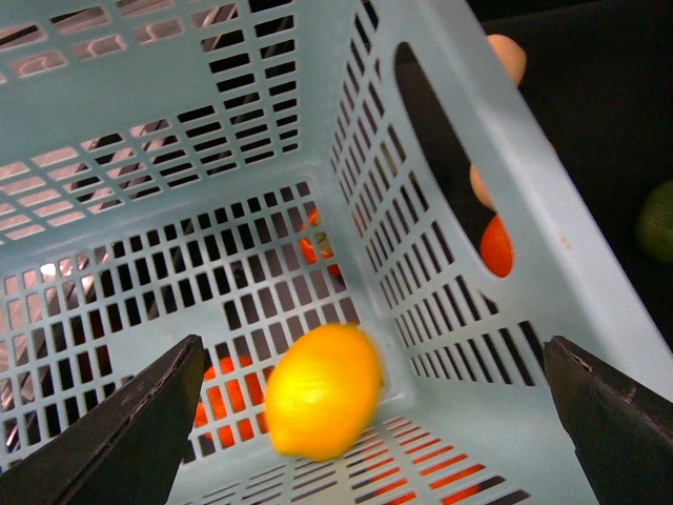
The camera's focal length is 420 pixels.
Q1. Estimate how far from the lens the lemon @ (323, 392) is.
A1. 23.4 cm

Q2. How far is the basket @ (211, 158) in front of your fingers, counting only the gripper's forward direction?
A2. 22.5 cm

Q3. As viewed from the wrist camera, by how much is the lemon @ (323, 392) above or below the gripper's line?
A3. 11.3 cm down

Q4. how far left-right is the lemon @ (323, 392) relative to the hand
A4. 1.6 cm left

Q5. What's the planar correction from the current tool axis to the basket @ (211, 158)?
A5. 10.0 cm left; 2.0 cm down

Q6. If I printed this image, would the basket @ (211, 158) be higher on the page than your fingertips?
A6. yes

